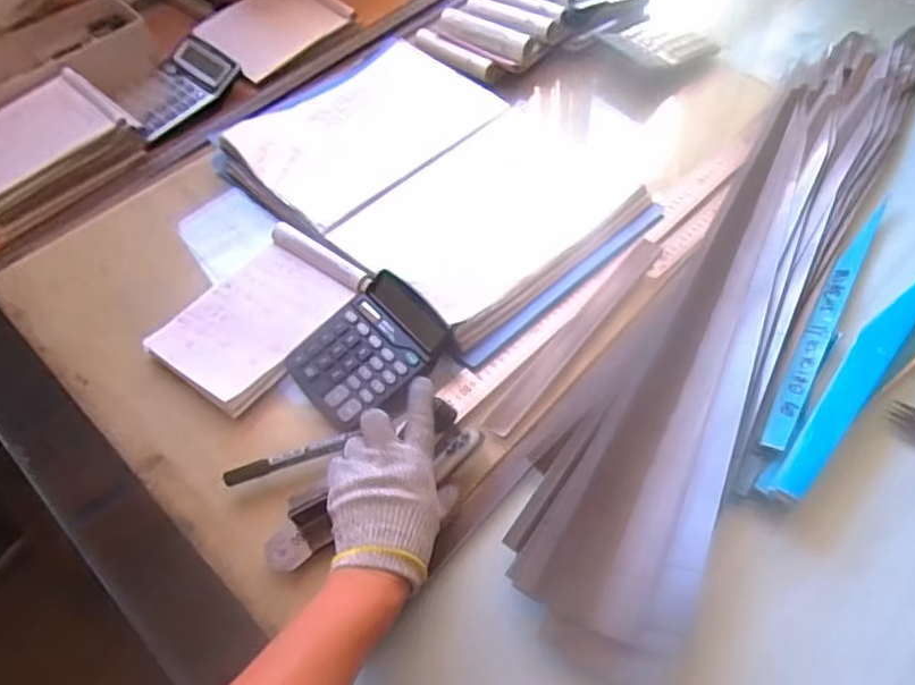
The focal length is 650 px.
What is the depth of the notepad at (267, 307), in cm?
67.7
